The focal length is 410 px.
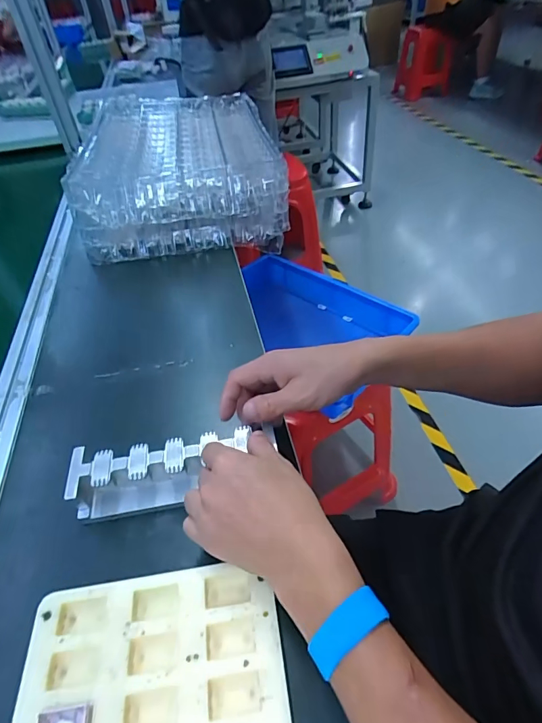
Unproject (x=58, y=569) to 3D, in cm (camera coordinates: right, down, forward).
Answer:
(-18.2, 17.8, 35.2)

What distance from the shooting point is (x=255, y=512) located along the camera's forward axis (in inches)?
11.01

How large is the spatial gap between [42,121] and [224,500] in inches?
59.67

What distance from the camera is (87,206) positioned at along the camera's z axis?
2.130ft

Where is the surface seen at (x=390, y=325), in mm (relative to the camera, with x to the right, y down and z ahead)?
(256, -77, 878)

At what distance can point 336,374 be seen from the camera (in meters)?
0.371

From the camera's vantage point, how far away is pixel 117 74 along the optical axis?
185.4cm

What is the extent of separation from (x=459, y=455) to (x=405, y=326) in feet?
1.801

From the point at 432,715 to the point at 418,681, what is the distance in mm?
15

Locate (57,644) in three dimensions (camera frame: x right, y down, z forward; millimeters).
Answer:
(-154, 203, 296)

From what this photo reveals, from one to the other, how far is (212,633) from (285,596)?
0.082m

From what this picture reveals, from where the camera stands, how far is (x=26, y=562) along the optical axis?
1.176ft

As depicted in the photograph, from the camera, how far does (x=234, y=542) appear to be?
28.2 centimetres

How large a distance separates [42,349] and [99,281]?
7.13 inches

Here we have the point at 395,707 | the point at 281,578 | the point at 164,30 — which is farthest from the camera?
the point at 164,30

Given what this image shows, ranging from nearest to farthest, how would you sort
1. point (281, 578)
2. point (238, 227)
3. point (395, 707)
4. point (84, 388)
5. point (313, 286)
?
point (395, 707) → point (281, 578) → point (84, 388) → point (238, 227) → point (313, 286)

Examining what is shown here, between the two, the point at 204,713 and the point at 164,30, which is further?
the point at 164,30

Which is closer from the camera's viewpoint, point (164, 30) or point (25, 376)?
point (25, 376)

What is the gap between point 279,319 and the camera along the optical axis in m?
1.002

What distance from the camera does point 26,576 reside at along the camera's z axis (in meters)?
0.351

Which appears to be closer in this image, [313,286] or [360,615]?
[360,615]

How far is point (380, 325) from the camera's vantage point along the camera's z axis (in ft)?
2.947

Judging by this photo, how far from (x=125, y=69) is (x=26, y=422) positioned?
2034 mm
